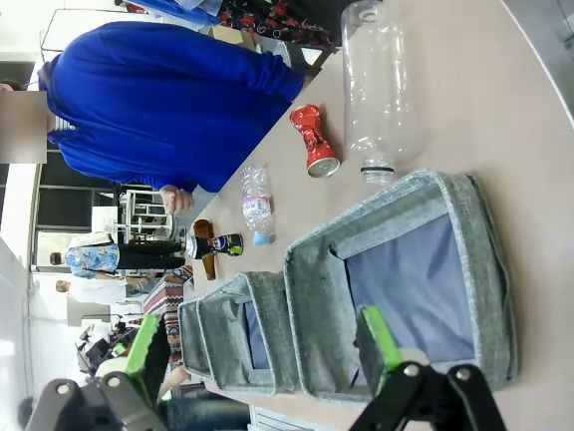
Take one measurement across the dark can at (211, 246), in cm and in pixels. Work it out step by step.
True size ≈ 13.4 cm
Edge pixels: (186, 247), (242, 245)
Size in pixels = √((242 − 186)² + (247 − 245)²) = 56 px
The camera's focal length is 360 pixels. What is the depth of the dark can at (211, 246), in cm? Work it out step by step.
Depth = focal length × true size / size in pixels = 360 × 13.4 / 56 = 86.1 cm
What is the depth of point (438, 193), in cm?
34.6
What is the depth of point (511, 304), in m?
0.273
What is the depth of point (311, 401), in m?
0.583
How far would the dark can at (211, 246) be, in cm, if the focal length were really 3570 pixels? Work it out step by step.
Depth = focal length × true size / size in pixels = 3570 × 13.4 / 56 = 854.2 cm
